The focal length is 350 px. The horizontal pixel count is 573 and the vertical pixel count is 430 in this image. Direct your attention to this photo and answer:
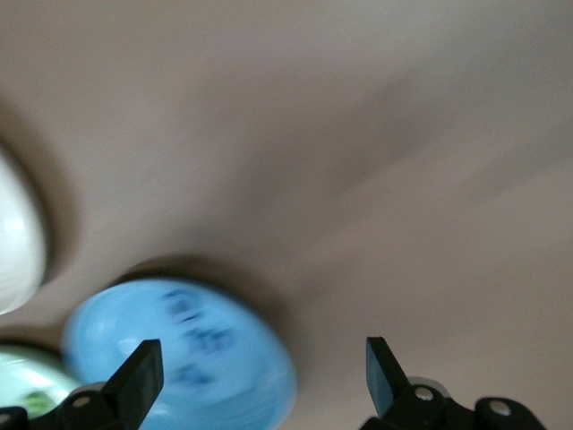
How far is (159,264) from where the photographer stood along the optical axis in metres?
0.292

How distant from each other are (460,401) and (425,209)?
196 mm

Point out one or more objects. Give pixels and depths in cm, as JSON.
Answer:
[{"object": "blue plate", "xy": [107, 332], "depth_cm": 30.0}]

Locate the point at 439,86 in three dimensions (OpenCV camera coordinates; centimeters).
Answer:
(8.9, -7.7, 20.3)

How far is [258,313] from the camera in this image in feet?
0.976

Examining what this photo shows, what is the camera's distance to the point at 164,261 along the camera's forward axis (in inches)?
11.42

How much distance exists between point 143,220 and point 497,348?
30.3 cm

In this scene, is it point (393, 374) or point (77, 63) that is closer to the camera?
point (393, 374)

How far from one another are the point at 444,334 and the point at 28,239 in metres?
0.349

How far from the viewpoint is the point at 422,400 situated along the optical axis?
10.0 cm

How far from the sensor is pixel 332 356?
12.15 inches

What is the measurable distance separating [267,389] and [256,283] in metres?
0.106

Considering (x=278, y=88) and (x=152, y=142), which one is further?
(x=152, y=142)

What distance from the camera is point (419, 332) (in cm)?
28.3

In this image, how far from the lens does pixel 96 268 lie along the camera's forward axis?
30.6 centimetres

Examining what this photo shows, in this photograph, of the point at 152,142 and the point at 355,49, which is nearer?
the point at 355,49

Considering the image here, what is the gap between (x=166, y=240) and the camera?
282mm

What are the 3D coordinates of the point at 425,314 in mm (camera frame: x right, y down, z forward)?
(109, 78, 274)
